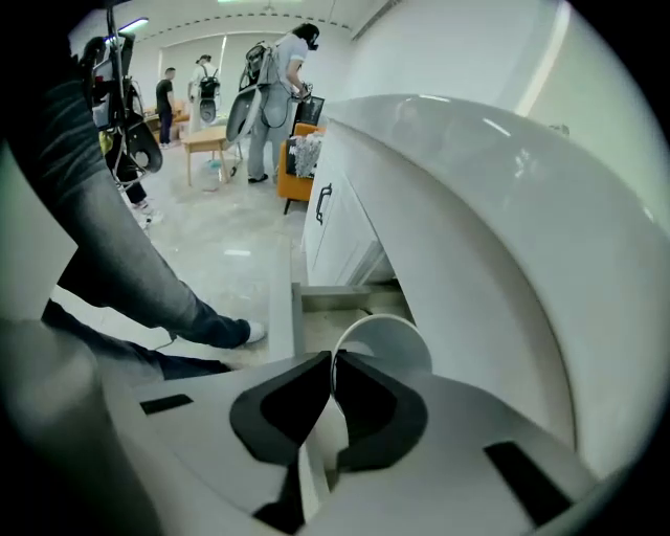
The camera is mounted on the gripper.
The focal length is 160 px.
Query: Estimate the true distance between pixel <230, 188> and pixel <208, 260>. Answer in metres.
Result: Roughly 0.862 m.
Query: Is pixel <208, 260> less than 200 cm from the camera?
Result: Yes.
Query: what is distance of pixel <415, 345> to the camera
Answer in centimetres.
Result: Roughly 11.3 cm.
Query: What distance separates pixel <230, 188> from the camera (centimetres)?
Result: Roughly 122.4 cm.
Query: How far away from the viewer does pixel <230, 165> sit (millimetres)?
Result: Roughly 1475 mm.
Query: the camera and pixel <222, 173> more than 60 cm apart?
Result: Yes.
